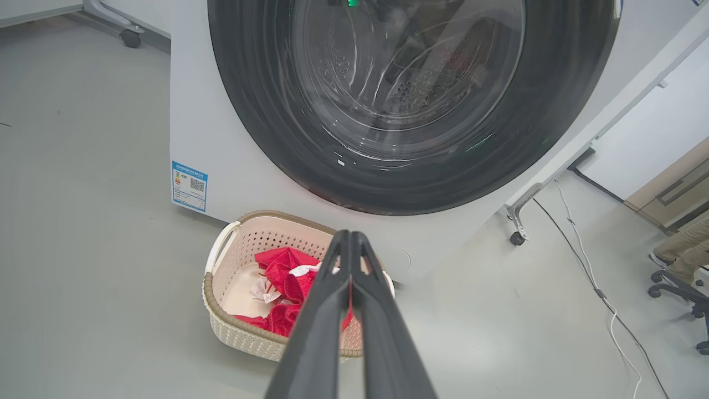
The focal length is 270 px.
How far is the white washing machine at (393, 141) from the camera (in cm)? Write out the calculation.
Actual size ≈ 57.5 cm
Opposite edges: (170, 141), (556, 141)
Size in the image = 556 - 170 = 386 px
Depth = focal length · actual size / size in the image = 270 · 57.5 / 386 = 40.2 cm
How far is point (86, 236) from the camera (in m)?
0.453
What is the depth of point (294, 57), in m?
0.359
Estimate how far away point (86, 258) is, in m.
0.431
